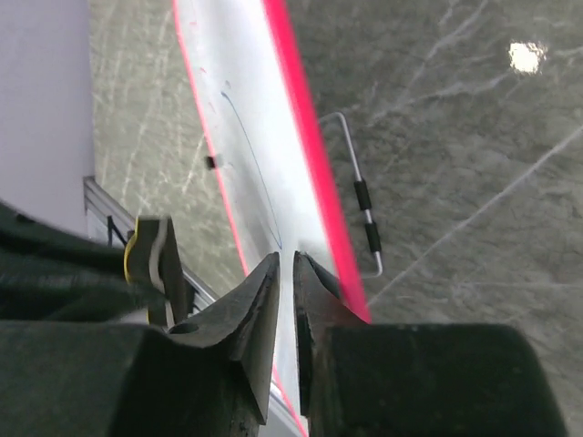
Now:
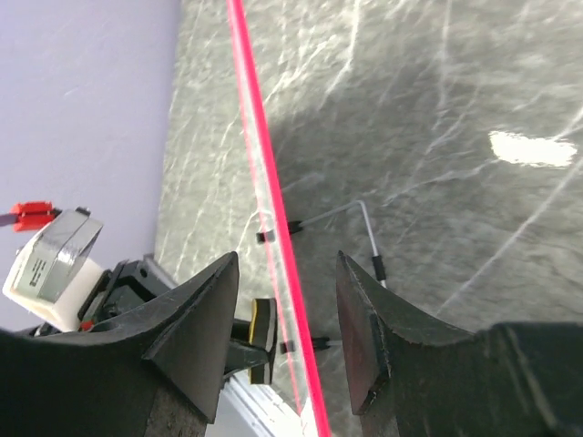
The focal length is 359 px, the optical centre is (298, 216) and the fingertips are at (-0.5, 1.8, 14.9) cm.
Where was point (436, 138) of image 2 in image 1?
[444, 37]
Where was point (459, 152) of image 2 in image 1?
[473, 57]
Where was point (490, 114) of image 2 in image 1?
[523, 2]
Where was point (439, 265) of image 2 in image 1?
[433, 200]
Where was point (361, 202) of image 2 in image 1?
[341, 116]
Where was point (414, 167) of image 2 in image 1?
[410, 77]
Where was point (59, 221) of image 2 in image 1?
out of view
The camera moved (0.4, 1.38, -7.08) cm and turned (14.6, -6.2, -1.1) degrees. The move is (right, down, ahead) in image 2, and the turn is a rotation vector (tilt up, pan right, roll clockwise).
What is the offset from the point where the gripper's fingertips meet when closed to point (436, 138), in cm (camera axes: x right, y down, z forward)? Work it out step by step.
In image 1: (444, 37)
Lens distortion: small
Corrected for the turn = (444, 37) rotated by (-14.6, 6.2, 1.1) degrees = (479, 138)
Disparity in x = 479 - 436 = 43 px
Pixels from centre = 479 - 298 = 181 px
Depth = (focal length × move right - pixels from centre × move ahead) / disparity = (359 × 0.4 - 181 × (-7.08)) / 43 = (143.6 - (-1281.48)) / 43 = 1425.08 / 43 = 33.1 cm
Right of the camera = (x - centre x) × depth / focal length = (436 - 298) × 33.1 / 359 = 12.7 cm
Down from the camera = (y - centre y) × depth / focal length = (138 - 216) × 33.1 / 359 = -7.2 cm
From the fingertips = (right, down, depth) - fingertips = (12.7, -7.2, 33.1) - (-0.5, 1.8, 14.9) = (13.2, -9.0, 18.2) cm
Between the fingers? no
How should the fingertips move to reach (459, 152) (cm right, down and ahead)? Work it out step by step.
In image 1: (473, 57)
Lens distortion: small
Corrected for the turn = (473, 57) rotated by (-14.6, 6.2, 1.1) degrees = (510, 155)
Disparity in x = 510 - 459 = 51 px
Pixels from centre = 510 - 298 = 212 px
Depth = (focal length × move right - pixels from centre × move ahead) / disparity = (359 × 0.4 - 212 × (-7.08)) / 51 = (143.6 - (-1500.96)) / 51 = 1644.56 / 51 = 32.2 cm
Right of the camera = (x - centre x) × depth / focal length = (459 - 298) × 32.2 / 359 = 14.4 cm
Down from the camera = (y - centre y) × depth / focal length = (152 - 216) × 32.2 / 359 = -5.7 cm
From the fingertips = (right, down, depth) - fingertips = (14.4, -5.7, 32.2) - (-0.5, 1.8, 14.9) = (14.9, -7.5, 17.3) cm
Between the fingers? no
